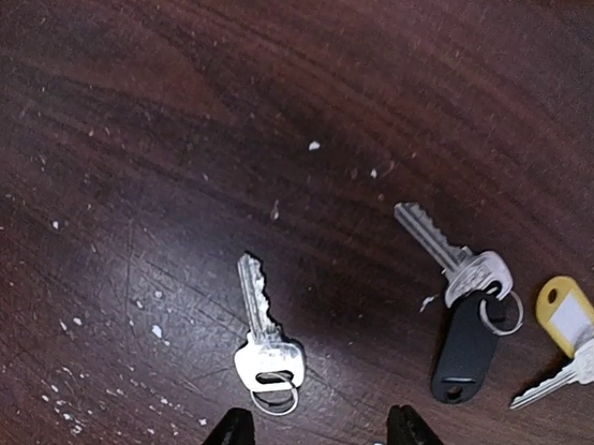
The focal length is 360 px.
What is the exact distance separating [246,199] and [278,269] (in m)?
0.026

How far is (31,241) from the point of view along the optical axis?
131 millimetres

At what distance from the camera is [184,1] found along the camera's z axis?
0.372ft

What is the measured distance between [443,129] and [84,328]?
161 mm

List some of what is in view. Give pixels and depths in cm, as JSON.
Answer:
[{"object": "black tag", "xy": [463, 349], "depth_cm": 11.8}, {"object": "dark wooden table", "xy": [128, 136], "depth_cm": 12.1}, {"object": "loose silver key", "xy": [265, 335], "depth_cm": 12.5}, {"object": "yellow-tagged key", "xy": [583, 364], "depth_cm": 11.3}]

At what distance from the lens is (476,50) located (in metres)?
0.108

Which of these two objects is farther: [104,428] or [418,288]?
[104,428]

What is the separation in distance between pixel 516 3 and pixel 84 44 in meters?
0.169

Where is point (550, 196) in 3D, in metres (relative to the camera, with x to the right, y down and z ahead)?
(0.094, -0.010, 0.112)

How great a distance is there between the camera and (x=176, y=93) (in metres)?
0.118

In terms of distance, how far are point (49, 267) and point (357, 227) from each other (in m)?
0.128

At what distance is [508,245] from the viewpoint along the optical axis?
11.6 cm

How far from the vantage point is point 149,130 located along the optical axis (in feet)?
0.395

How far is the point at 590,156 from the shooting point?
10.8cm

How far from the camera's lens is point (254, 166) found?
11.9 cm

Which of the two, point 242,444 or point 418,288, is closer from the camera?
point 242,444

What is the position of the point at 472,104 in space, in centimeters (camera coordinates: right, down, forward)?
(6.0, -4.1, 11.1)

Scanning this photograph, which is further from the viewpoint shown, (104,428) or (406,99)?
(104,428)
